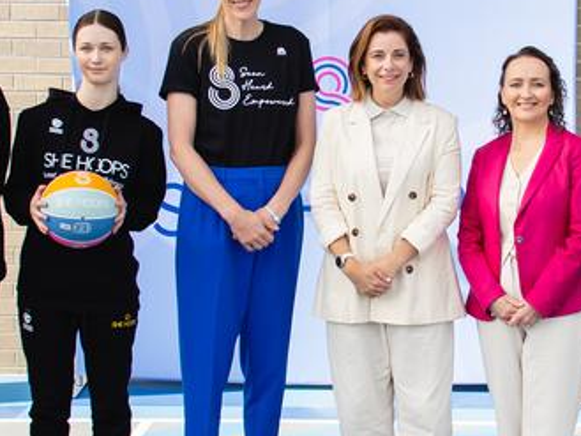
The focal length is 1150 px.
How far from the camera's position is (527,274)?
334 centimetres

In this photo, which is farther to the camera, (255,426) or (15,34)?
(15,34)

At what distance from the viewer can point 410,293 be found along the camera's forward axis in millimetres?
3475

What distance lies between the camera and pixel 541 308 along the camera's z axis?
10.8 feet

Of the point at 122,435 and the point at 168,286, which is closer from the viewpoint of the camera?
the point at 122,435

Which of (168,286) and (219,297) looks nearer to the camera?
(219,297)

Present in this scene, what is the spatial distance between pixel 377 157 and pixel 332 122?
0.20 m

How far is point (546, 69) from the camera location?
133 inches

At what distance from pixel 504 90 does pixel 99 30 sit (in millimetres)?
1230

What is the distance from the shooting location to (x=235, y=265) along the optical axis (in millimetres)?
3688

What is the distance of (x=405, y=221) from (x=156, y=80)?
2.54m

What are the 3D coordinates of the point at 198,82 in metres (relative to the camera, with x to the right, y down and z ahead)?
(-0.29, -0.43, 3.67)

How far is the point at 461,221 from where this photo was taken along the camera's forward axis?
3.54 metres

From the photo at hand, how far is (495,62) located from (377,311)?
239 centimetres

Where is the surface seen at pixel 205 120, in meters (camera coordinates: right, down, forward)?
(-0.27, -0.31, 3.67)

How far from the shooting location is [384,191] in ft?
11.5

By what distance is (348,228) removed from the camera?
3.56 metres

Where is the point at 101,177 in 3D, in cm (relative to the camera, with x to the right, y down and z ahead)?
(-56, -12, 353)

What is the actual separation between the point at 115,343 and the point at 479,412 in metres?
2.35

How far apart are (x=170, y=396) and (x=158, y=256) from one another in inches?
27.2

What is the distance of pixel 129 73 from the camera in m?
5.71
